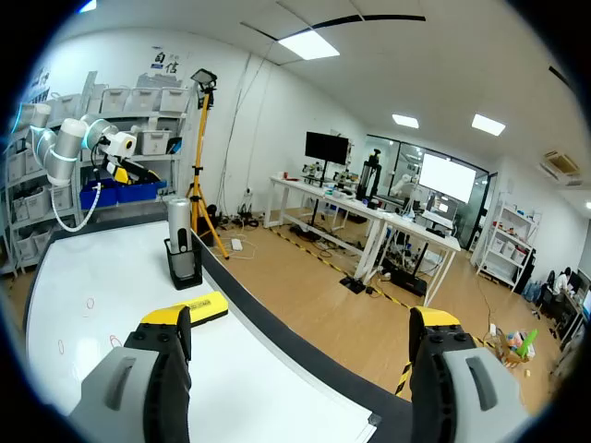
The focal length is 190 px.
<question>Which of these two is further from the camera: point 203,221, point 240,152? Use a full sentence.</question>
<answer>Between point 203,221 and point 240,152, the object deeper in the scene is point 240,152.</answer>
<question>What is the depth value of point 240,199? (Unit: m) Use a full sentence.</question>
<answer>Relative to the camera, point 240,199 sits at a depth of 2.96 meters.</answer>
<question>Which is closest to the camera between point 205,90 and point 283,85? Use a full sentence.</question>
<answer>Comparing point 205,90 with point 283,85, the nearer to the camera is point 205,90.</answer>
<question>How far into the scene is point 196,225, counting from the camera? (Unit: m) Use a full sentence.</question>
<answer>The z-distance from the camera to point 196,225 is 1.81 meters.</answer>
